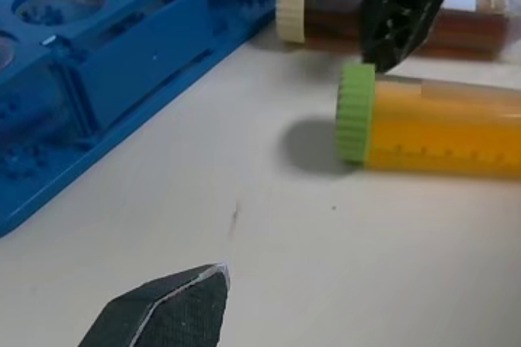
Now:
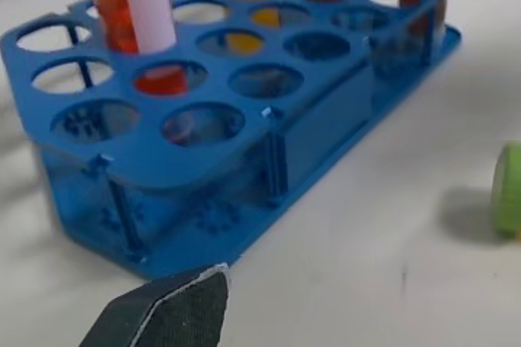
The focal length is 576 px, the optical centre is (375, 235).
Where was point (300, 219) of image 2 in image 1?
[124, 159]
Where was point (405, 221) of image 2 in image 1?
[242, 157]
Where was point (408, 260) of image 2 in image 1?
[240, 199]
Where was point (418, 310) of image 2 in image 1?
[244, 252]
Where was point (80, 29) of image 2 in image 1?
out of view
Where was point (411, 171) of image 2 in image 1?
[256, 102]
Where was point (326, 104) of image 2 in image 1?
[147, 29]
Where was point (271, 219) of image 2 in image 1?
[87, 160]
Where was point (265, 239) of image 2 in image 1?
[82, 183]
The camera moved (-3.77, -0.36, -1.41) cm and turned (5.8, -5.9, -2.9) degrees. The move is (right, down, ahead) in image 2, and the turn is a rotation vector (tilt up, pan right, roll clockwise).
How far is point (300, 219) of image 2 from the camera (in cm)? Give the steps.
Same point in image 1: (124, 159)
Lens distortion: small
Corrected for the turn = (124, 159) rotated by (-5.8, 5.9, 2.9) degrees = (196, 209)
Parallax in x = 196 - 300 = -104 px
Pixels from centre = 196 - 375 = -179 px
Depth = (focal length · move right - pixels from centre · move ahead) / parallax = (576 · (-3.77) - (-179) · (-1.41)) / (-104) = (-2171.52 - 252.39) / (-104) = -2423.91 / (-104) = 23.3 cm
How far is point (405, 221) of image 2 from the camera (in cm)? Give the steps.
Same point in image 1: (242, 157)
Lens distortion: small
Corrected for the turn = (242, 157) rotated by (-5.8, 5.9, 2.9) degrees = (307, 212)
Parallax in x = 307 - 405 = -98 px
Pixels from centre = 307 - 375 = -68 px
Depth = (focal length · move right - pixels from centre · move ahead) / parallax = (576 · (-3.77) - (-68) · (-1.41)) / (-98) = (-2171.52 - 95.88) / (-98) = -2267.4 / (-98) = 23.1 cm
